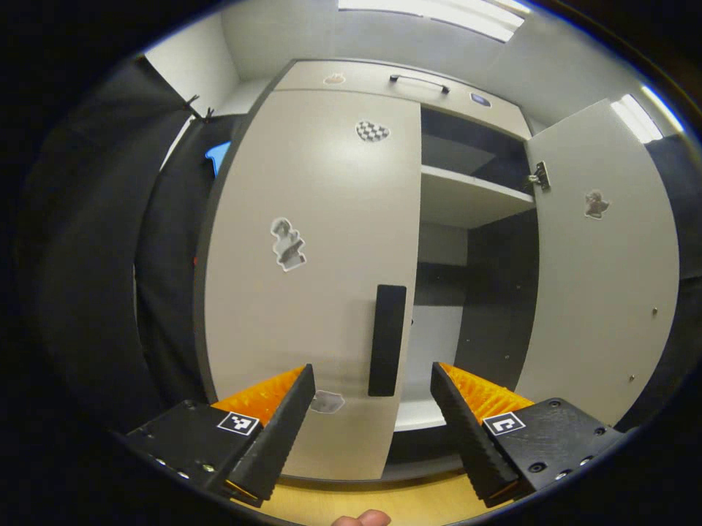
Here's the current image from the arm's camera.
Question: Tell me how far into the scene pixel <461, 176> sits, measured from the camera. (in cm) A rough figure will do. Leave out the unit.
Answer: 27

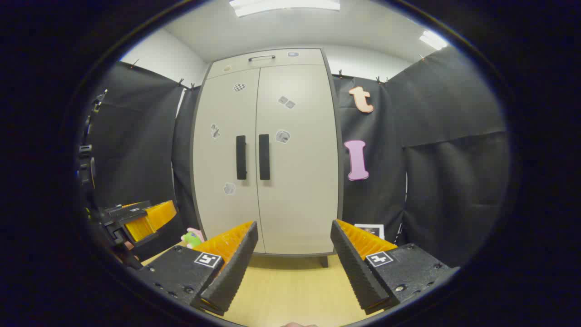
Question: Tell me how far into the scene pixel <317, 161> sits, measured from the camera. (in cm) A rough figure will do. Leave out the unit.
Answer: 43

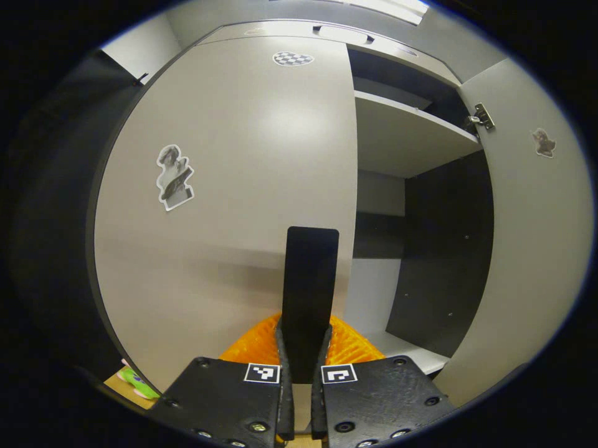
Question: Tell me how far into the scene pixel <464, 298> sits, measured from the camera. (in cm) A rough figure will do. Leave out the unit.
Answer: 20

